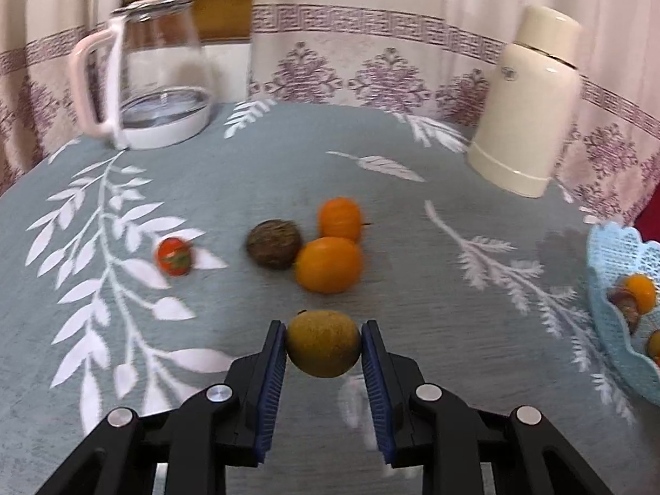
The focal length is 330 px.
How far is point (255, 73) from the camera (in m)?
0.48
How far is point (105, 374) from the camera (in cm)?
14.9
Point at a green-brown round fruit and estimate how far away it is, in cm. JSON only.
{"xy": [323, 341], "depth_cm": 11.0}
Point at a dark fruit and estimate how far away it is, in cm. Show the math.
Position in the image: (275, 241)
Edges: (270, 268), (276, 219)
Span in the image = √((276 − 270)² + (268 − 219)²) = 49 px
True span ≈ 3.5 cm
Distance = focal length × true span ÷ span in the image = 330 × 3.5 ÷ 49 = 23.6 cm
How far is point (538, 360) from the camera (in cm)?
18.1
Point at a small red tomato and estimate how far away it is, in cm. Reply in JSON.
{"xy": [173, 251], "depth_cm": 20.5}
